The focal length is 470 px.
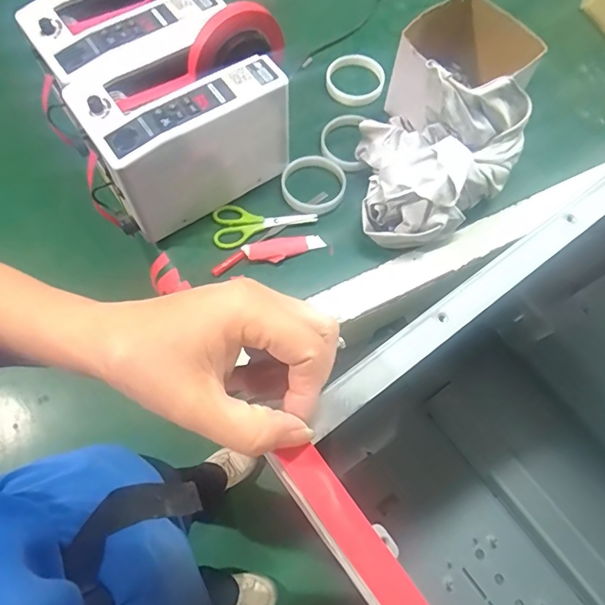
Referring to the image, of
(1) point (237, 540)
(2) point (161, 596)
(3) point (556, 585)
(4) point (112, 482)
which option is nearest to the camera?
(2) point (161, 596)

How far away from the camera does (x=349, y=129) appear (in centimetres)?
66.1

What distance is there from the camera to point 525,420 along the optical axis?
1.645ft

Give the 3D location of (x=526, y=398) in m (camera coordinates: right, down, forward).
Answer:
(0.240, 0.103, 0.504)

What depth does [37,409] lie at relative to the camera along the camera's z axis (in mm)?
1272

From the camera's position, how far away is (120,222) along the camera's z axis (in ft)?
1.857

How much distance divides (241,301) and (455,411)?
40.0cm

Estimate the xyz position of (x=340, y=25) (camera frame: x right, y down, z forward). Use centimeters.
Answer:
(6.0, -43.5, 73.9)

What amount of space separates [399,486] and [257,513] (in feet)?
2.356

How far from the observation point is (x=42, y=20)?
52.2 cm

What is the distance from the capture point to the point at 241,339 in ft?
0.605

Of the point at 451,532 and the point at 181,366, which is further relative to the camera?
the point at 451,532

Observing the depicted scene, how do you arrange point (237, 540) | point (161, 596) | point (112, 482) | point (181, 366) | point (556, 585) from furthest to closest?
point (237, 540) → point (556, 585) → point (112, 482) → point (161, 596) → point (181, 366)

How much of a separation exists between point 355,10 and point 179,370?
0.767 m

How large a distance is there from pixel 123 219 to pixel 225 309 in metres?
0.435

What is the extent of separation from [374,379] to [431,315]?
0.043 metres

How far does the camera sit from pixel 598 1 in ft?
2.445

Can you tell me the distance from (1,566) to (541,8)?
38.72 inches

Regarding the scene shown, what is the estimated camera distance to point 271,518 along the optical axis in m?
1.116

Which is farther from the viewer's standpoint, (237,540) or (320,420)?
(237,540)

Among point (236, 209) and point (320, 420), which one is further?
point (236, 209)

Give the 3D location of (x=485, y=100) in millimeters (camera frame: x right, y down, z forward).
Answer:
(211, -234, 544)

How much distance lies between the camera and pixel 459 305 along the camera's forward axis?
233 mm
